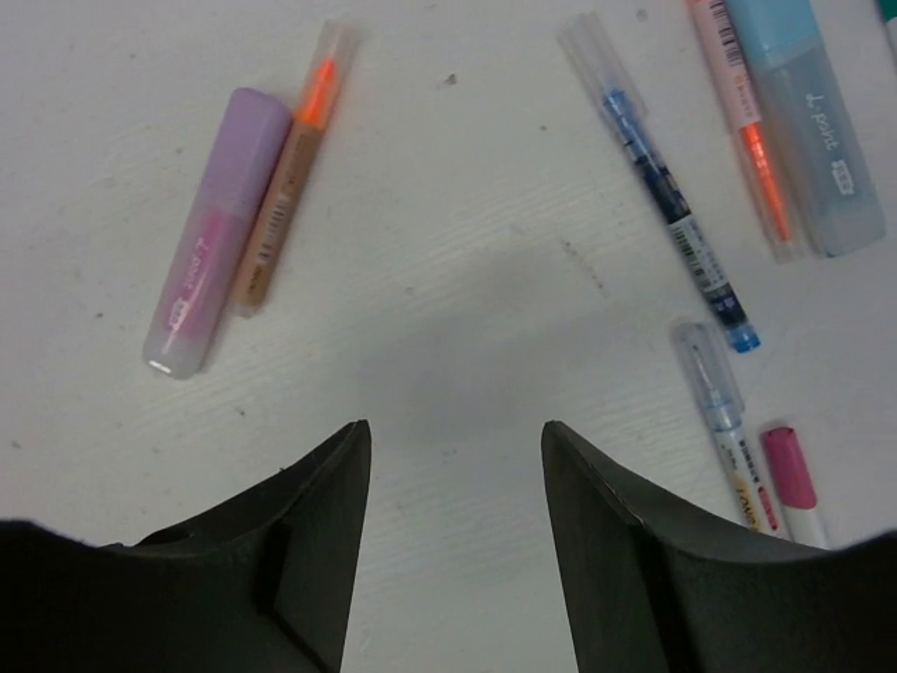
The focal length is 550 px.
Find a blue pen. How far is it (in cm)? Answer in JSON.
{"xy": [673, 196], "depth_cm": 20.8}
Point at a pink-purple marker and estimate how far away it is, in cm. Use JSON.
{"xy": [217, 232], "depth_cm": 21.3}
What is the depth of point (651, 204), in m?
0.214
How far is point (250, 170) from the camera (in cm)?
20.8
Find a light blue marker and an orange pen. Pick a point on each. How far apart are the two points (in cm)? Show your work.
Light blue marker: at (820, 119), depth ≈ 19.8 cm
Orange pen: at (290, 175), depth ≈ 21.4 cm
Offset across the image ≈ 19.7 cm
Depth offset = 21.4 - 19.8 = 1.6 cm
Total distance = √(offset across the image² + depth offset²) = √(19.7² + 1.6²) = 19.8 cm
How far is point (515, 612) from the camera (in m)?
0.237
